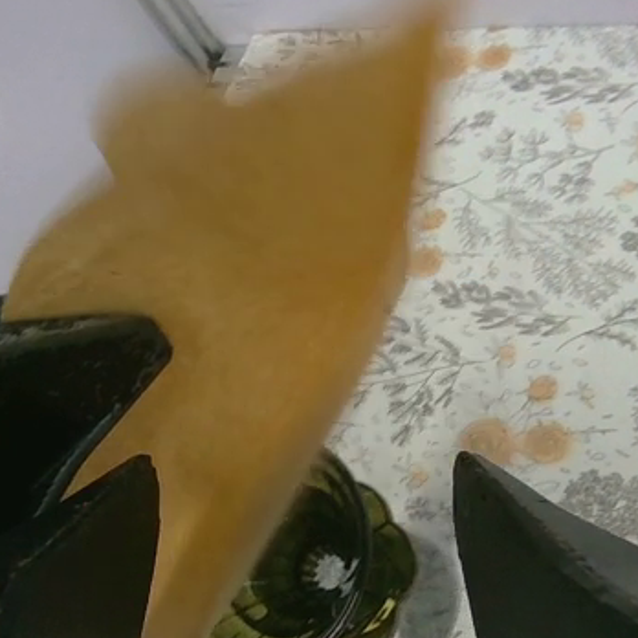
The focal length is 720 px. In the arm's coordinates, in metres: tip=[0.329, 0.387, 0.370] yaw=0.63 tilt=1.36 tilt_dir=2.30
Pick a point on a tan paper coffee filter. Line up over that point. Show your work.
Tan paper coffee filter: pixel (263, 294)
Where the gripper would land: (301, 477)
Offset right in the picture ≈ 0.008 m, ignoring height (the point only appears left of the landing spot because of the viewpoint)
Offset up in the picture ≈ 0.024 m
Picture right, in the arm's axes = (cos(yaw), sin(yaw)) = (cos(0.63), sin(0.63)) = (0.808, 0.589)
Picture up, in the arm's axes = (-sin(yaw), cos(yaw)) = (-0.589, 0.808)
Move = offset right · picture right + offset up · picture up = 0.008 · (0.808, 0.589) + 0.024 · (-0.589, 0.808) = (-0.008, 0.024) m
Target = tip + move = (0.329, 0.387) + (-0.008, 0.024) = (0.321, 0.411) m
Length of the move = √((-0.008)² + 0.024²) = 0.025 m
Lined up before moving (within 0.02 m)? 0.025 ≥ 0.02, so no
